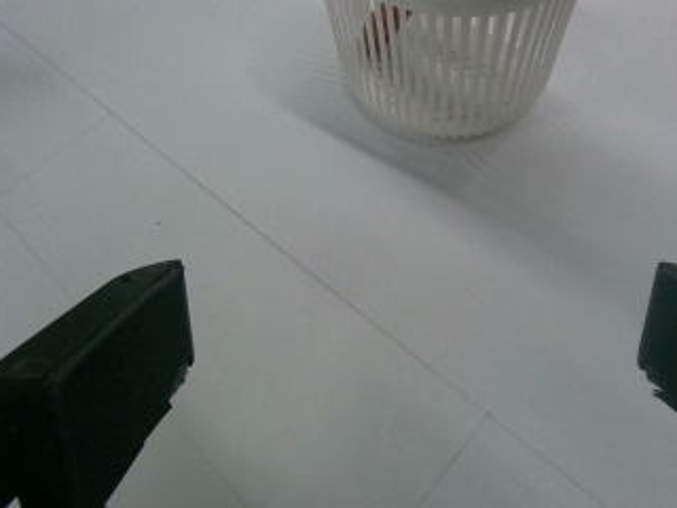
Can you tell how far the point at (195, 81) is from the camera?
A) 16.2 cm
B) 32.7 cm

B

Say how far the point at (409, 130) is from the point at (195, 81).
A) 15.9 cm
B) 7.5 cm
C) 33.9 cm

A

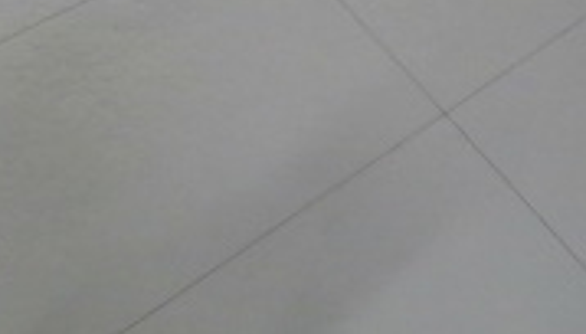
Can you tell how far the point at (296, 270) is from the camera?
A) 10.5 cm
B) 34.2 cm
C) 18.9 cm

C

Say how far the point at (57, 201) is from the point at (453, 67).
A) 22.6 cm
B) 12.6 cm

B

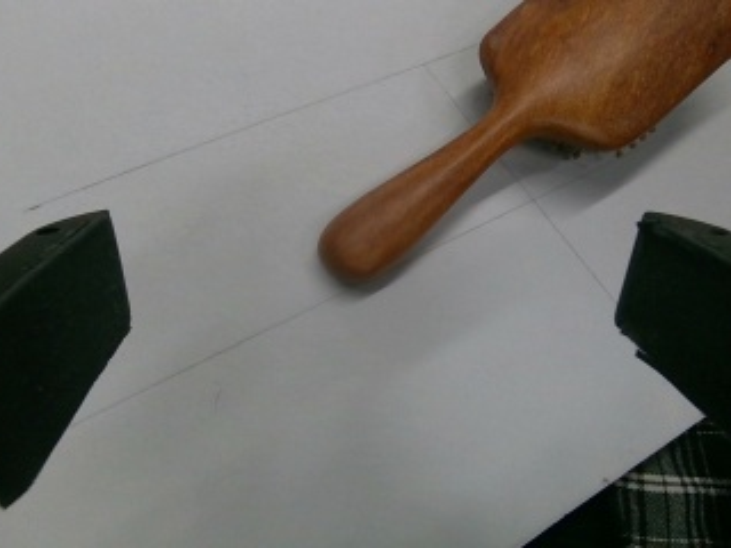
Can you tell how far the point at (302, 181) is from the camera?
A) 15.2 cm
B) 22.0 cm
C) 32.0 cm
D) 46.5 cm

B

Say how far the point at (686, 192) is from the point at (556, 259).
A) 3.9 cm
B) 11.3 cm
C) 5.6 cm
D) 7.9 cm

D

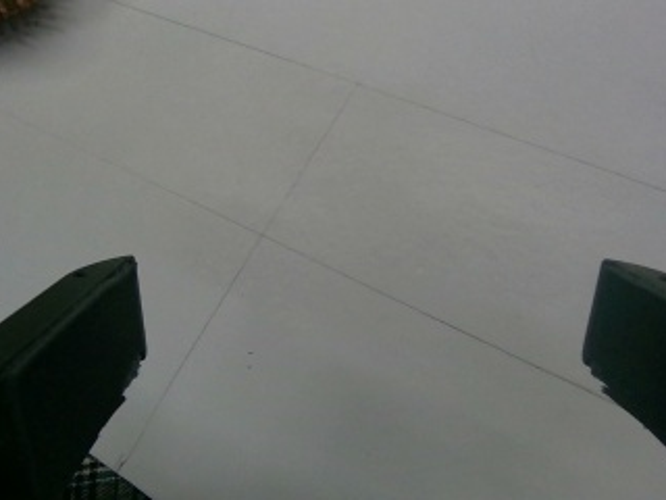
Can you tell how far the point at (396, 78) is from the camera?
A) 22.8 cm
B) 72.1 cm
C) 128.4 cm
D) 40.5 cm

A

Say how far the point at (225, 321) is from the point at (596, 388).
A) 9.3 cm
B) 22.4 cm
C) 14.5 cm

C

